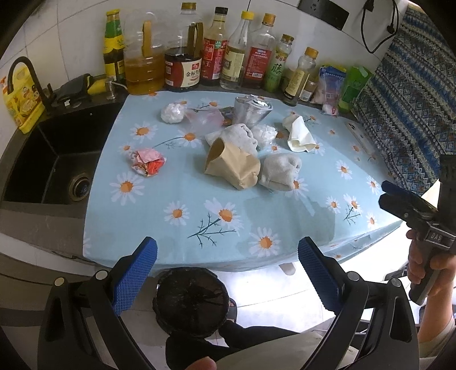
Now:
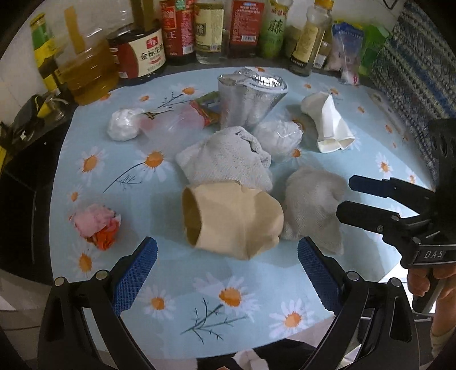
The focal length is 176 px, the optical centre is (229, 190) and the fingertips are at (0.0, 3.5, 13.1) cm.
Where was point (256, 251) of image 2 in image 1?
[244, 184]
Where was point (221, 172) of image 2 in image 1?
[230, 142]
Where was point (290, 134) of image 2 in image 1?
[269, 131]
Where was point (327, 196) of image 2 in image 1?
[286, 161]
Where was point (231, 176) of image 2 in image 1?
[236, 144]
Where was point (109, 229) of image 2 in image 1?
[160, 161]
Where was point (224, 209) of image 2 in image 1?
[231, 153]
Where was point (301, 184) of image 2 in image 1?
[272, 156]
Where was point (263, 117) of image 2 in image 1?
[257, 123]
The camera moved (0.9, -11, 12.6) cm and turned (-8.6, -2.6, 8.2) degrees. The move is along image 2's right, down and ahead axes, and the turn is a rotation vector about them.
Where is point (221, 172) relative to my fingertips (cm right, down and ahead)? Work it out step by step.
In image 1: (230, 142)
Lens distortion: small
With the camera's turn undone = (230, 142) rotated by (8.6, 2.6, -8.2) degrees = (229, 112)
Shift in y = 112 - 172 = -60 px
Pixels from centre = 112 - 190 = -78 px
Depth = (focal length × move down - pixels from centre × move ahead) / shift = (176 × (-11) - (-78) × 12.6) / (-60) = (-1936 - (-982.8)) / (-60) = -953.2 / (-60) = 15.9 cm
Right of the camera = (x - centre x) × depth / focal length = (221 - 229) × 15.9 / 176 = -0.7 cm
Down from the camera = (y - centre y) × depth / focal length = (172 - 190) × 15.9 / 176 = -1.6 cm
From the fingertips = (right, down, depth) - fingertips = (-0.7, -1.6, 15.9) - (0.0, 3.5, 13.1) = (-0.7, -5.1, 2.8) cm
Would closing now pinch that exact spot? no
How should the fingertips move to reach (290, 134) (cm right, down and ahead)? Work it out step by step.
In image 1: (269, 131)
Lens distortion: too large to triangulate
Estimated depth ≈ 16.1 cm
Right of the camera ≈ 6.1 cm
Down from the camera ≈ -5.5 cm
From the fingertips = (right, down, depth) - fingertips = (6.1, -5.5, 16.1) - (0.0, 3.5, 13.1) = (6.1, -9.0, 3.0) cm
Would closing now pinch that exact spot? no
